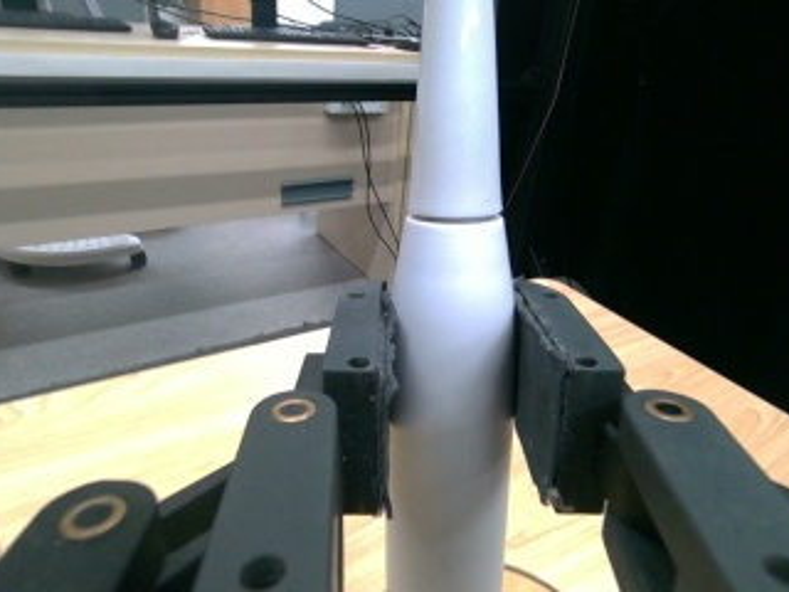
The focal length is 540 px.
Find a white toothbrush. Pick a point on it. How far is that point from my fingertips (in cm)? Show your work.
Where the fingertips would meet: at (438, 331), depth: about 11.4 cm
White toothbrush: at (454, 371), depth: about 9.3 cm
Ahead = object depth - fingertip depth = 9.3 - 11.4 = -2.1 cm
Right of the fingertips: about 0.1 cm
Down from the fingertips: about 0.6 cm
Straight-line distance = sqrt(ahead^2 + right^2 + down^2) = sqrt((-2.1)^2 + 0.1^2 + 0.6^2) = 2.2 cm
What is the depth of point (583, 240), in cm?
139.3
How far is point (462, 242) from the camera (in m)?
0.091
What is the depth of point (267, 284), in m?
1.659
